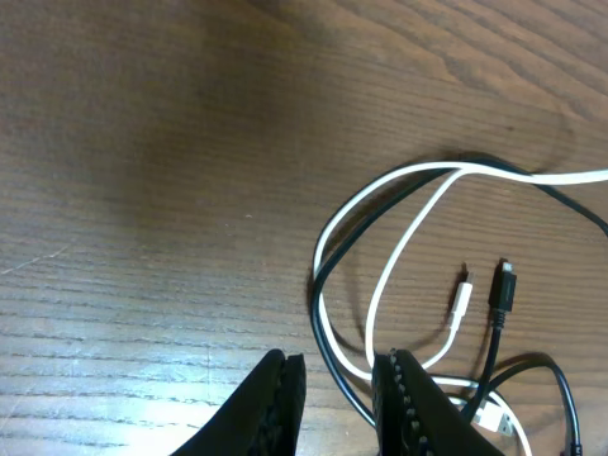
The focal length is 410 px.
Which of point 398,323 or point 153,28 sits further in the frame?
point 398,323

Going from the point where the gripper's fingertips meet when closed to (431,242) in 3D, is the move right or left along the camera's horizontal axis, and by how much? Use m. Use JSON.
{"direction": "right", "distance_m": 0.059}

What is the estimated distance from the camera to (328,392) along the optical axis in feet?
0.645

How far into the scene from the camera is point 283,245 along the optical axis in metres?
0.188

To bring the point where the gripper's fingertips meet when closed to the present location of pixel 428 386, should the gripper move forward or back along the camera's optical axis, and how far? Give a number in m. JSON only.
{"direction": "back", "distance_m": 0.022}

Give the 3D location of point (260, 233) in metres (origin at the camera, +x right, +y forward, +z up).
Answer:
(-0.019, 0.185, -0.003)

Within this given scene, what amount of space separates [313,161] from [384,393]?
12.5 centimetres

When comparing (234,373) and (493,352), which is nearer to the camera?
(234,373)

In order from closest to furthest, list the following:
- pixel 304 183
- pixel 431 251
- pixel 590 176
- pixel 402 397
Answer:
pixel 402 397 < pixel 304 183 < pixel 431 251 < pixel 590 176

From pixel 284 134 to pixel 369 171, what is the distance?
45 millimetres

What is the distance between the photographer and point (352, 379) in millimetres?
200

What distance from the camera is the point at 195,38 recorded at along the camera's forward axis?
17.6 cm

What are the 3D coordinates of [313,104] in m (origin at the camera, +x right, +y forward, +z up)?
(0.005, 0.191, 0.057)

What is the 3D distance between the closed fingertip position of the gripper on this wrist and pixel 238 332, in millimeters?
96

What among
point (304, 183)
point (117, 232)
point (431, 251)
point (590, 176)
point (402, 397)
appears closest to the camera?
point (402, 397)

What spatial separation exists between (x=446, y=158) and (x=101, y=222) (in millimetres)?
164

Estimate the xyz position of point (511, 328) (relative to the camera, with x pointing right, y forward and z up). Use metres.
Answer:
(0.120, 0.227, -0.058)

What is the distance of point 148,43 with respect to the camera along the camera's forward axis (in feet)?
0.559

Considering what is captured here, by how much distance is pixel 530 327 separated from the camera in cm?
23.1

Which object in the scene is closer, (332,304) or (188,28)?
(188,28)

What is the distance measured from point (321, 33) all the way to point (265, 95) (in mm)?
41

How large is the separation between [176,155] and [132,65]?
38 mm

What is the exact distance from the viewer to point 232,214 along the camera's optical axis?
18.1 centimetres

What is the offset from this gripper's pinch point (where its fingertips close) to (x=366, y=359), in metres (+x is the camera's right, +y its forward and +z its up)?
(0.024, 0.106, -0.031)

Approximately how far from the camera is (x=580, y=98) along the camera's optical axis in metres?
0.240

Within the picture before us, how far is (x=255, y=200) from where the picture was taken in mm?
184

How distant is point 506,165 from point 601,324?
5.08 inches
